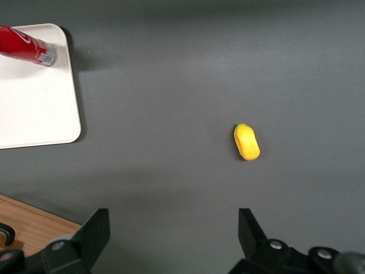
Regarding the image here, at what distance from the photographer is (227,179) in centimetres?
53.5

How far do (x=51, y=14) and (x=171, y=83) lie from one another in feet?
0.98

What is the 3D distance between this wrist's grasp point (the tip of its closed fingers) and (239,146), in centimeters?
36.0

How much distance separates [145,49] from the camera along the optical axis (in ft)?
1.60

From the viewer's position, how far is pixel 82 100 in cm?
50.4

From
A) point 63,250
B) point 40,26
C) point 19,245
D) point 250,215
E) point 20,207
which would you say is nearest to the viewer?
point 63,250

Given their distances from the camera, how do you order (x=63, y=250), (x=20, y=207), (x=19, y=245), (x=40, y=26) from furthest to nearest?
(x=20, y=207) → (x=40, y=26) → (x=19, y=245) → (x=63, y=250)

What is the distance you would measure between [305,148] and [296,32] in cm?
26.8

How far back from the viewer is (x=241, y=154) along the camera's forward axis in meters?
0.50

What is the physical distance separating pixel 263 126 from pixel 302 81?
0.14 metres

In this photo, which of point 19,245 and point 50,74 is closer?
point 19,245

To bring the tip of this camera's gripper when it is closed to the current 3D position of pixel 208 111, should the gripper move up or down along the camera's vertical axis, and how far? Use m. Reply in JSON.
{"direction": "up", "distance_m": 0.113}

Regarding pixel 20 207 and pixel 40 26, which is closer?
pixel 40 26

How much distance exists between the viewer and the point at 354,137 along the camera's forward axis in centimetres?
52.3

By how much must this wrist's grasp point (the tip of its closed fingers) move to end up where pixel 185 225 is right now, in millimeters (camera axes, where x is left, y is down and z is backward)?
(-10, 167, -396)

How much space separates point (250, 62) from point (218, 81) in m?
0.08

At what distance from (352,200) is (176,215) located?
17.42 inches

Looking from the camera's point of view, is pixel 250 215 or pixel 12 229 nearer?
pixel 250 215

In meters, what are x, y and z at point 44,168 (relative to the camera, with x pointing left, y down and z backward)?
(0.340, 0.076, -0.526)

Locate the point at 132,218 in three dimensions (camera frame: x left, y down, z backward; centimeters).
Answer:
(13.1, 20.4, -54.7)

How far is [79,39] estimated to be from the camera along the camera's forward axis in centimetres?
48.4

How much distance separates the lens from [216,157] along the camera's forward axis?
1.729 feet

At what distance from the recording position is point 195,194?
0.54 metres

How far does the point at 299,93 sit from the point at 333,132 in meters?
0.13

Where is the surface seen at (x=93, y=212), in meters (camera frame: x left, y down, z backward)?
(0.228, 0.187, -0.543)

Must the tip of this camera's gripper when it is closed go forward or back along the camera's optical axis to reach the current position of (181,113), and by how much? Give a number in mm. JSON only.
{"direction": "forward", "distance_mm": 356}

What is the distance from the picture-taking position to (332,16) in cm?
48.4
